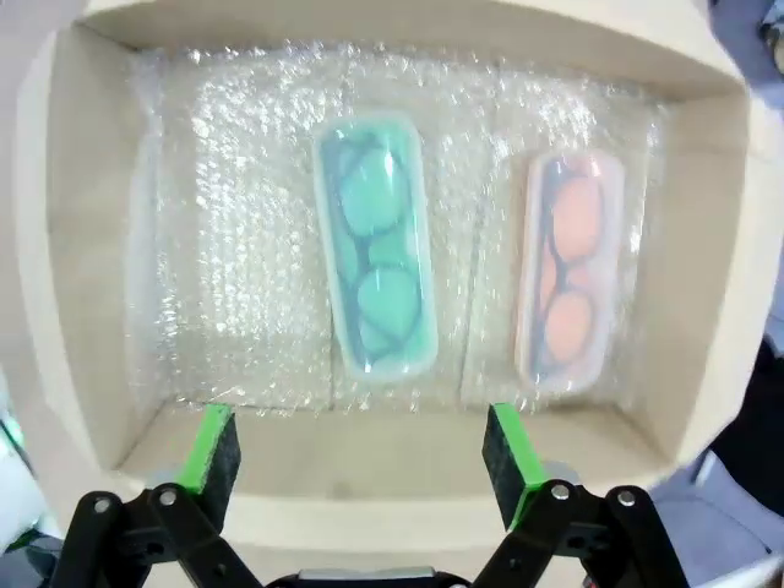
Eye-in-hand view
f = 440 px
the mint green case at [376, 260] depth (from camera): 257 mm
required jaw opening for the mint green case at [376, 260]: 63 mm
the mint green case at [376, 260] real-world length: 169 mm
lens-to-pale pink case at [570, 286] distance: 267 mm
